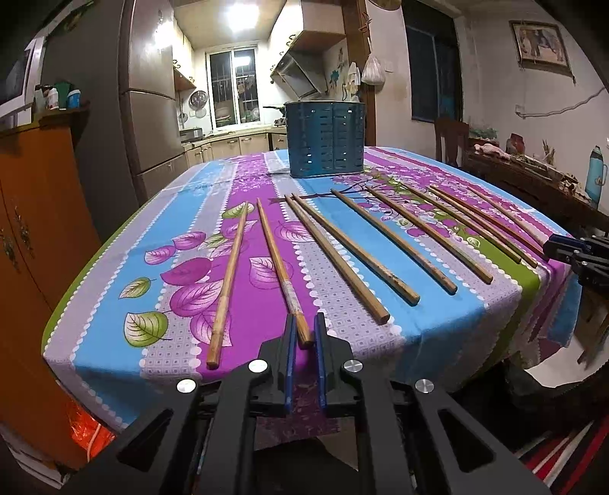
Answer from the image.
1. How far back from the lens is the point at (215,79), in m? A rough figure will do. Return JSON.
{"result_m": 2.61}
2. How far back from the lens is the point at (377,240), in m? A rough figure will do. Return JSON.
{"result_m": 0.21}
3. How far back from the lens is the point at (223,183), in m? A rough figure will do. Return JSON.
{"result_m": 0.43}
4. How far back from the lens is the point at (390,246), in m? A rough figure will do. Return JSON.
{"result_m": 0.20}
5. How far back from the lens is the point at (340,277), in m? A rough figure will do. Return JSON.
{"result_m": 0.17}
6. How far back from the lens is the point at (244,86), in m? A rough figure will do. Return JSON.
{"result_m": 2.83}
